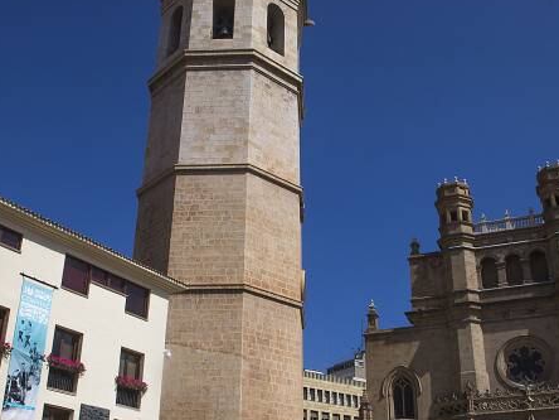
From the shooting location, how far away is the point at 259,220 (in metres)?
24.2

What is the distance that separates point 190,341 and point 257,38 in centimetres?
1236

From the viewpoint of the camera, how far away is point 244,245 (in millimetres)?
23375

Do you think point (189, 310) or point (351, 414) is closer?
point (189, 310)

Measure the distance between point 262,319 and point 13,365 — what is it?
7995mm

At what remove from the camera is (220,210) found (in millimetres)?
24086

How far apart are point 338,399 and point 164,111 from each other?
157ft

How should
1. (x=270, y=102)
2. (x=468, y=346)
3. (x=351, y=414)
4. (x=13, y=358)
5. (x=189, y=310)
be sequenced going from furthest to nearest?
(x=351, y=414), (x=468, y=346), (x=270, y=102), (x=189, y=310), (x=13, y=358)

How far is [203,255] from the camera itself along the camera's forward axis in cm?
2351

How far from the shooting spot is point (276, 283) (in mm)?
23847

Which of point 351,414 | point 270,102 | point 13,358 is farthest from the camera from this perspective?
point 351,414

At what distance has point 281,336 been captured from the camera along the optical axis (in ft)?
76.0

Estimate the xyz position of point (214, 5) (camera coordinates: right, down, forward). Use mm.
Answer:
(-2591, -8360, 28861)

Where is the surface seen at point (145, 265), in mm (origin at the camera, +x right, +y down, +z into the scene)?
(-4708, 2006, 24375)

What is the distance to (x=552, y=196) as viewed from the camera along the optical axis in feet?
131

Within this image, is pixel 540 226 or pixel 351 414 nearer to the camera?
pixel 540 226

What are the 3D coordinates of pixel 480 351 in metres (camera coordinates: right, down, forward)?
(11.21, 7.85, 36.53)

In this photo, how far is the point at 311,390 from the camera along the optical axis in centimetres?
6610

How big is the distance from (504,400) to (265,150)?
19048 mm

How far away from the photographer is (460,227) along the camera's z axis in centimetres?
4062

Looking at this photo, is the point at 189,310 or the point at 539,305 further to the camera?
the point at 539,305

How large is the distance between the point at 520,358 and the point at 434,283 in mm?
6774

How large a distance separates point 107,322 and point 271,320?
5.41 meters
